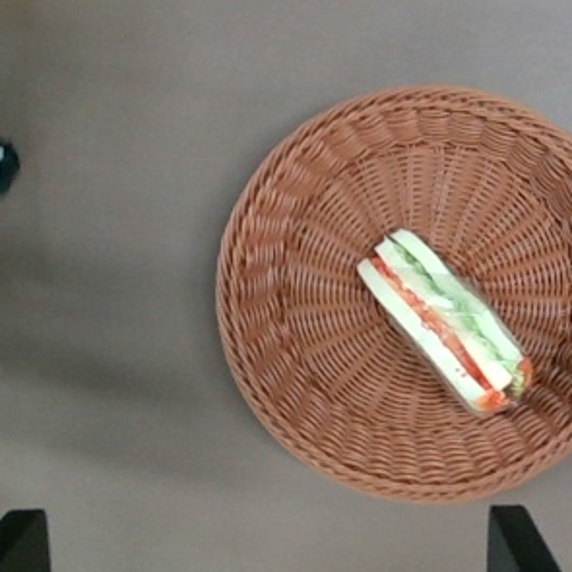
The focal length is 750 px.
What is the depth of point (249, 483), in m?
0.61
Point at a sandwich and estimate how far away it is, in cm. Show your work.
Location: (429, 303)
Edges: (418, 346), (478, 295)
Size in the image = sqrt((478 - 418)**2 + (346 - 295)**2) = 79 px
Physical size ~ 5.1 cm
Distance from the camera = focal length * physical size / size in the image = 750 * 5.1 / 79 = 48.4 cm
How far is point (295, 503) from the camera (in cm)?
61.0
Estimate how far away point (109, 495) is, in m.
0.62
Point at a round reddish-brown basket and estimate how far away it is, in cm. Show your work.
Location: (464, 167)
Edges: (428, 86), (428, 501)
Size in the image = 501 - 86 = 415 px
Physical size ~ 29.1 cm
Distance from the camera = focal length * physical size / size in the image = 750 * 29.1 / 415 = 52.6 cm
